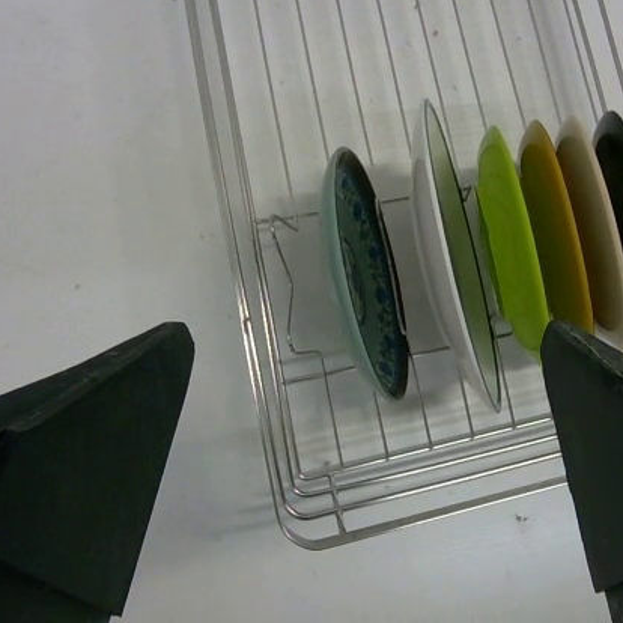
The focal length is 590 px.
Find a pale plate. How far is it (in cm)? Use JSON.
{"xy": [440, 224], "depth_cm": 26.9}
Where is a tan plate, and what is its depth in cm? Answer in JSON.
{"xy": [598, 230], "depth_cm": 30.4}
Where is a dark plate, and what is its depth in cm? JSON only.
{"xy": [620, 163], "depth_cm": 33.5}
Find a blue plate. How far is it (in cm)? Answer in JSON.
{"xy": [360, 262], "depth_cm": 37.9}
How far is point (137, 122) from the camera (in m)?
0.412
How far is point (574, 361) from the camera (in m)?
0.124
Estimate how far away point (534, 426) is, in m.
0.420
